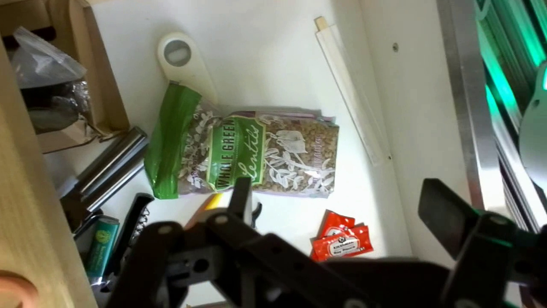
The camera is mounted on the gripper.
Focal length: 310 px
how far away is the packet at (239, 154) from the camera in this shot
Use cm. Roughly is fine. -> 34 cm
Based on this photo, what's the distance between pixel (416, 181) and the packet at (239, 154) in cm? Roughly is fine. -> 20 cm
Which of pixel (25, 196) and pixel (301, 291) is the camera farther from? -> Pixel (25, 196)
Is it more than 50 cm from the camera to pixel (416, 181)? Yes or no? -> No
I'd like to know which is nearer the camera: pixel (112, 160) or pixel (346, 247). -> Pixel (112, 160)
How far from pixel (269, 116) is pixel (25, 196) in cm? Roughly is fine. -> 23 cm
